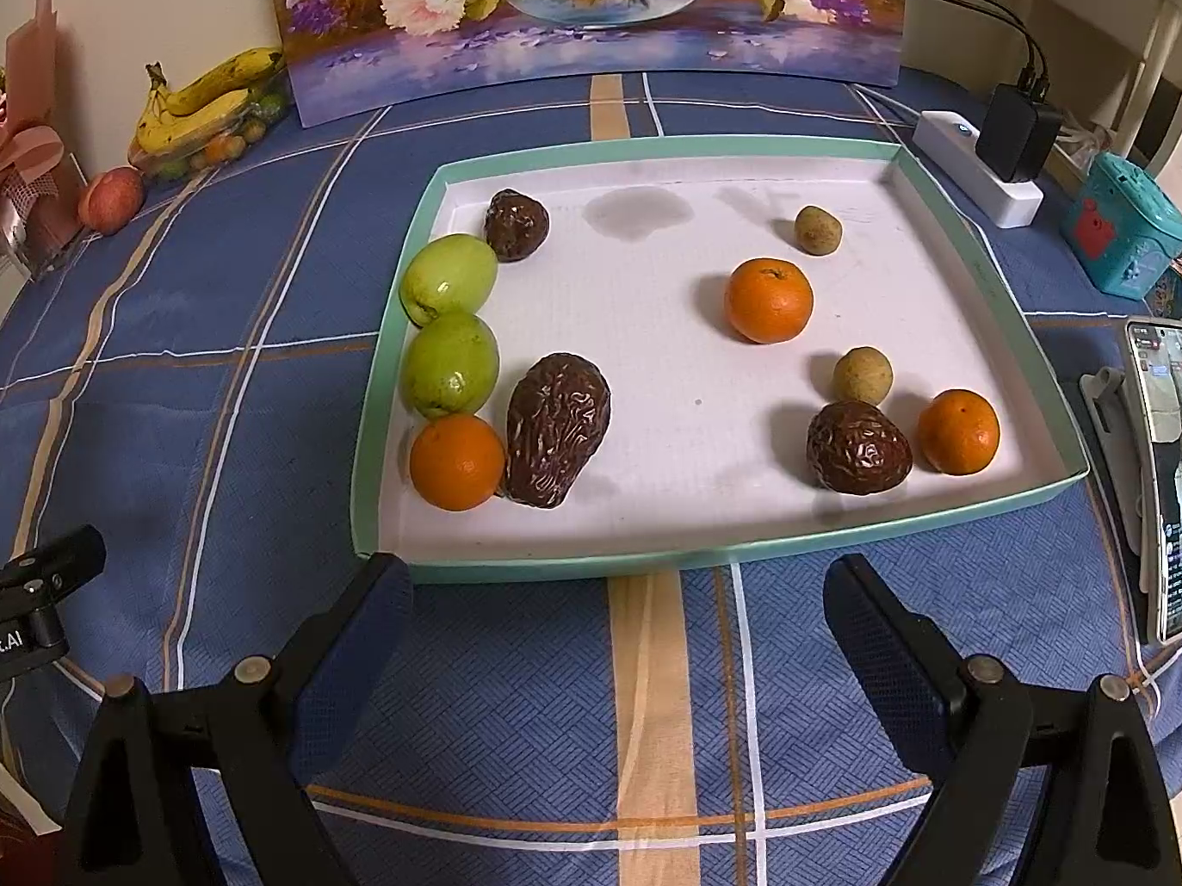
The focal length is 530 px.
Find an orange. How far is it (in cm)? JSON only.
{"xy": [455, 462], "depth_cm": 17.4}
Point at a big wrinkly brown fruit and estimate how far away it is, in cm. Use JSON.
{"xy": [557, 441], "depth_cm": 18.0}
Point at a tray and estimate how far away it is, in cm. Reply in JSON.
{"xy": [703, 561], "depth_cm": 16.3}
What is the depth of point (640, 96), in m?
0.36
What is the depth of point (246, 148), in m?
0.40
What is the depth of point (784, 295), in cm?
20.3
